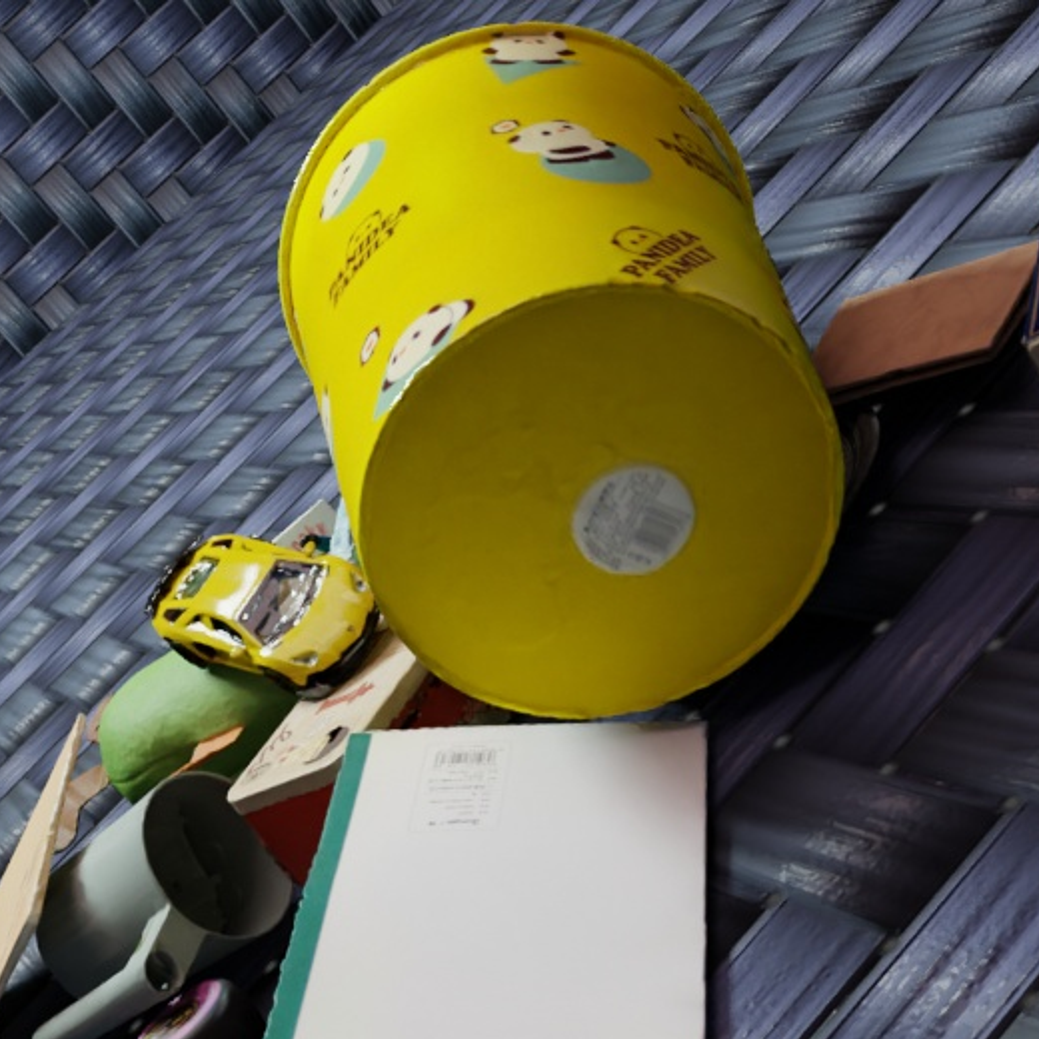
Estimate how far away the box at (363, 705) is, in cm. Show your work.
Edges: (281, 867), (487, 705)
True size ≈ 12.2 cm
Apparent size = √((487 - 281)² + (867 - 705)²) = 262 px
Focal length ≈ 1830 px
Depth = focal length × true size / apparent size = 1830 × 12.2 / 262 = 85.2 cm
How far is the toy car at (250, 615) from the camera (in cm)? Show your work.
Edges: (156, 587), (368, 648)
True size ≈ 10.7 cm
Apparent size = √((368 - 156)² + (648 - 587)²) = 221 px
Depth = focal length × true size / apparent size = 1830 × 10.7 / 221 = 88.6 cm
